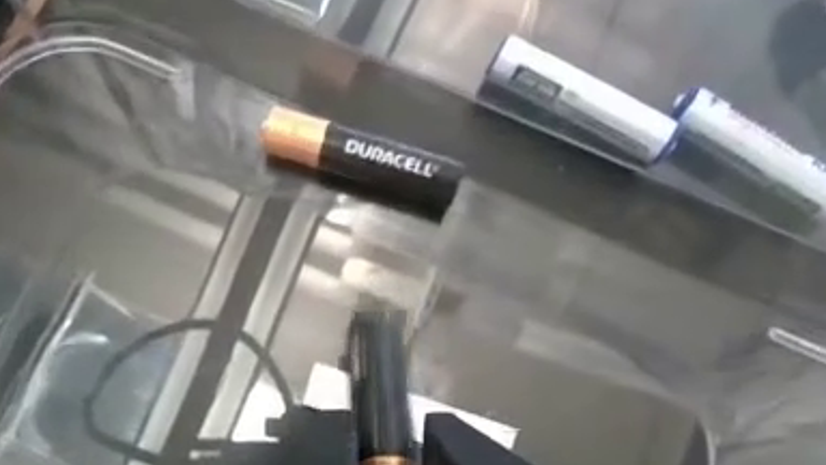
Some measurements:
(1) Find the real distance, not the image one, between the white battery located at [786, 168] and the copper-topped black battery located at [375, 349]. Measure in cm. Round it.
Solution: Around 10 centimeters.
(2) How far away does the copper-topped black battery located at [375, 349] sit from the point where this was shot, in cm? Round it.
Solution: The camera is 15 centimeters from the copper-topped black battery located at [375, 349].
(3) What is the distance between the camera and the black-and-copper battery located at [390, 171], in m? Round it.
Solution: I'd estimate 0.15 meters.
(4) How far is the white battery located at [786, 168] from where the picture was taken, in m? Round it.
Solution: About 0.15 meters from the camera.
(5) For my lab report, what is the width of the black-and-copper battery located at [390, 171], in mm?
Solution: Just about 13 millimeters.
